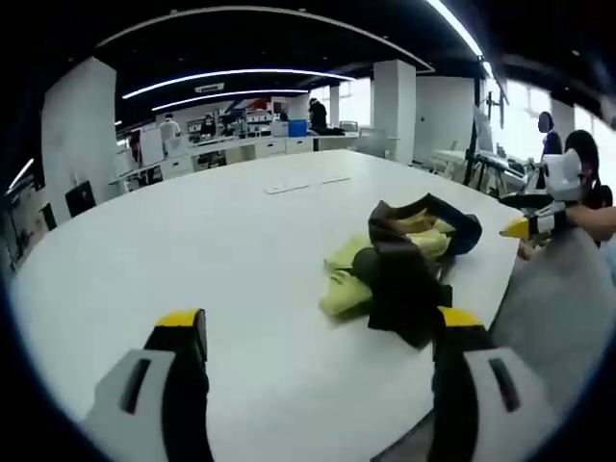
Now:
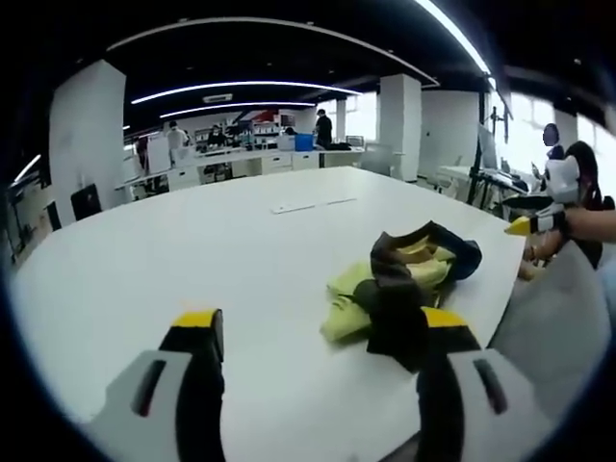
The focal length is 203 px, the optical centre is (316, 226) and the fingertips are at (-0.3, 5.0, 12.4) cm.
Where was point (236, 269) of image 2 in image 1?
[230, 250]
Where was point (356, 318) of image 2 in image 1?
[356, 291]
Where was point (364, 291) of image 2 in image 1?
[363, 260]
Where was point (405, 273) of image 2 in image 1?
[406, 240]
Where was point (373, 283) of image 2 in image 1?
[373, 251]
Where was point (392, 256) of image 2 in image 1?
[391, 225]
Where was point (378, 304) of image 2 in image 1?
[380, 272]
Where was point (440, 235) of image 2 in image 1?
[439, 207]
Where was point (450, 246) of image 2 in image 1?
[450, 219]
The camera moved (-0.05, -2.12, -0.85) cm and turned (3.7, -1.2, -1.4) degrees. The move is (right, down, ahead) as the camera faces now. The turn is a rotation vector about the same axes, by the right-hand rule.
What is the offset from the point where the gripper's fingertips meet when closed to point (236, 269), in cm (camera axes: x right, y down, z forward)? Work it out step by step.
Same point in image 1: (230, 250)
Lens distortion: too large to triangulate
Depth by eye ~ 34.5 cm
Right of the camera ~ -14.7 cm
Down from the camera ~ 7.8 cm
From the fingertips = (right, down, depth) - fingertips = (-14.7, 7.8, 34.5) - (-0.3, 5.0, 12.4) = (-14.4, 2.8, 22.1) cm
Between the fingers? no
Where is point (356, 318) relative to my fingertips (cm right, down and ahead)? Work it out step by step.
Same point in image 1: (356, 291)
Lens distortion: too large to triangulate
Depth by eye ~ 22.2 cm
Right of the camera ~ 4.8 cm
Down from the camera ~ 11.0 cm
From the fingertips = (right, down, depth) - fingertips = (4.8, 11.0, 22.2) - (-0.3, 5.0, 12.4) = (5.1, 6.0, 9.8) cm
Between the fingers? no
